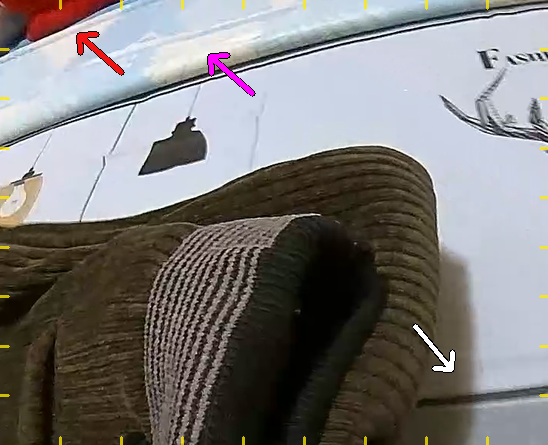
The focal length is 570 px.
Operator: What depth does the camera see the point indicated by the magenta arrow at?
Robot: 0.521 m
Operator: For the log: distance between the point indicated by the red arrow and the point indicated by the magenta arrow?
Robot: 0.301 m
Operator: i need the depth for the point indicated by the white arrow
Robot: 0.239 m
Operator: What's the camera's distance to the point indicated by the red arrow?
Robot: 0.721 m
